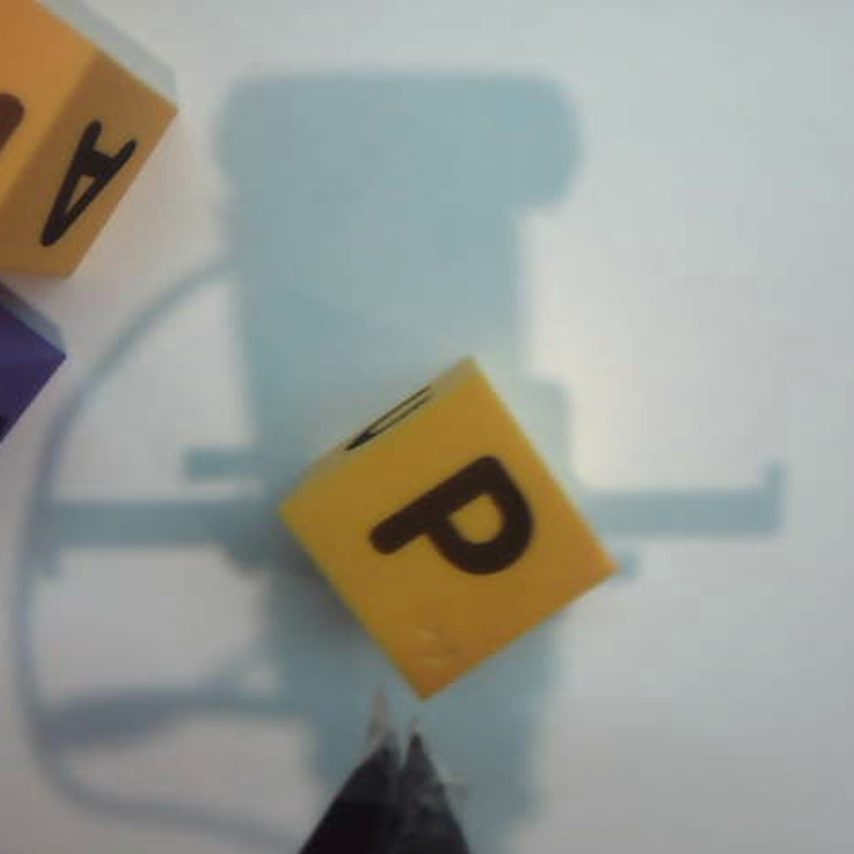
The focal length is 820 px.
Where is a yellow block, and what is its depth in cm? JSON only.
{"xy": [436, 518], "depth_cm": 16.7}
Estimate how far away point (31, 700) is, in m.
0.219
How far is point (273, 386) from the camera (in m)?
0.211
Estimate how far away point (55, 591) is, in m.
0.215
